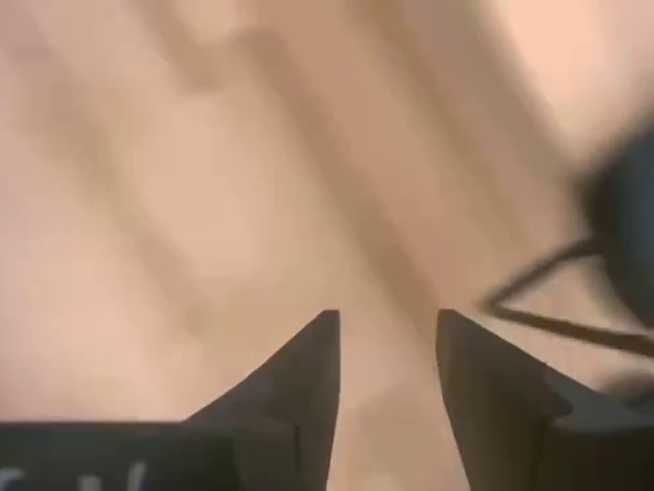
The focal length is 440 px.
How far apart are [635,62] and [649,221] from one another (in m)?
0.073

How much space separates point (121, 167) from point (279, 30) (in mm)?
142

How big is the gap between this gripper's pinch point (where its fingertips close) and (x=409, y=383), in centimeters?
21.7

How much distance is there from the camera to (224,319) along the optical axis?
11.58 inches

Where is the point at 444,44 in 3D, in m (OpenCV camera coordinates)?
(0.089, -0.151, 0.328)

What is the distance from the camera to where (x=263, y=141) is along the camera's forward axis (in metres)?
0.306

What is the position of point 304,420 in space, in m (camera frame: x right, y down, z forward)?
(-0.003, 0.024, 0.061)

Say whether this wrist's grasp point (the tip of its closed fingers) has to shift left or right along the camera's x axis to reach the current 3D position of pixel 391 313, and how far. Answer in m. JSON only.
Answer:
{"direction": "right", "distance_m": 0.029}

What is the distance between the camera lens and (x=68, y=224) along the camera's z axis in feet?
0.941

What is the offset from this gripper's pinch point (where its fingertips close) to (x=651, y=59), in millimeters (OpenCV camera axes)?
(129, -102, 81)

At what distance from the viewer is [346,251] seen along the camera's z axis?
0.307m

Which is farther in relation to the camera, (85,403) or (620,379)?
(620,379)

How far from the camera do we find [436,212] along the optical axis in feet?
1.042

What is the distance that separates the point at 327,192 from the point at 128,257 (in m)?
0.135

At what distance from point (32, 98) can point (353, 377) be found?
0.899ft

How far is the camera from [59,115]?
11.45 inches

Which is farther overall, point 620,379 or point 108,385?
point 620,379

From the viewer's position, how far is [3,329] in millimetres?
278

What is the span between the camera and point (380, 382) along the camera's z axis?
30.4 cm

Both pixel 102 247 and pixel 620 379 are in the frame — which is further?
pixel 620 379

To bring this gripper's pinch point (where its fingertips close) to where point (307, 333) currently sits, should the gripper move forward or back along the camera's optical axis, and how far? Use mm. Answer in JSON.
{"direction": "back", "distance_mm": 18}

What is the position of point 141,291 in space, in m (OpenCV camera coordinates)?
(-0.118, 0.029, 0.289)

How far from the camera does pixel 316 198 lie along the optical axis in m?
0.308

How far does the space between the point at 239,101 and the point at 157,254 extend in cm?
11.5

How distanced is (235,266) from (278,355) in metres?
0.223
